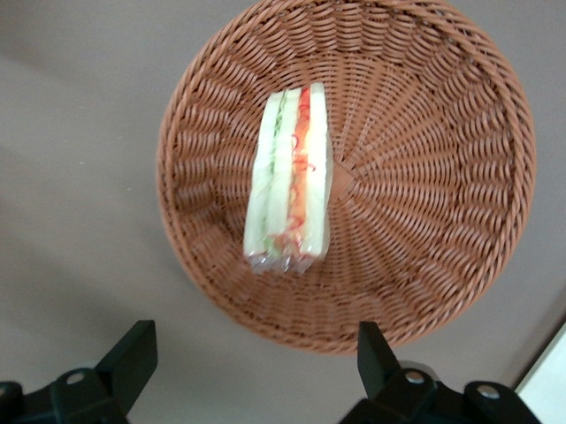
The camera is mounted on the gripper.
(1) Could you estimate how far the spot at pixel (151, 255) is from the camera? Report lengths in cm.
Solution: 35.0 cm or so.
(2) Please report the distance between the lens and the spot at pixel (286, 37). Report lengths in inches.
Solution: About 10.6 in from the camera.
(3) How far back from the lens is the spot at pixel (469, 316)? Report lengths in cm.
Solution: Depth: 33.7 cm.
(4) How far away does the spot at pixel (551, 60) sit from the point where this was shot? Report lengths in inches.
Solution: Around 11.4 in.
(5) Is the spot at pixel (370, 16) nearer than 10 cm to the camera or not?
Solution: No.
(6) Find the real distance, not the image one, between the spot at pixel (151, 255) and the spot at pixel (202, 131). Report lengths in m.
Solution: Somewhere around 0.143 m.
